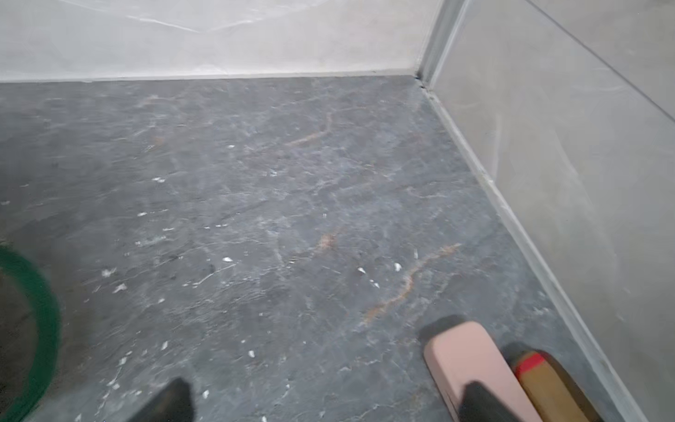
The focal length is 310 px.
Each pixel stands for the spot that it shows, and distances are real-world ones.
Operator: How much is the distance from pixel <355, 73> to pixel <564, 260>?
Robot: 46 centimetres.
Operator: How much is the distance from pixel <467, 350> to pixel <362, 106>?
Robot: 40 centimetres.
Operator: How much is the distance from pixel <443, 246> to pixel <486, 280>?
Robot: 7 centimetres.
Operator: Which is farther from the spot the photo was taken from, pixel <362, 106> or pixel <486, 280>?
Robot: Pixel <362, 106>.
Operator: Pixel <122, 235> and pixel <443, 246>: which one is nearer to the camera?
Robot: Pixel <122, 235>.
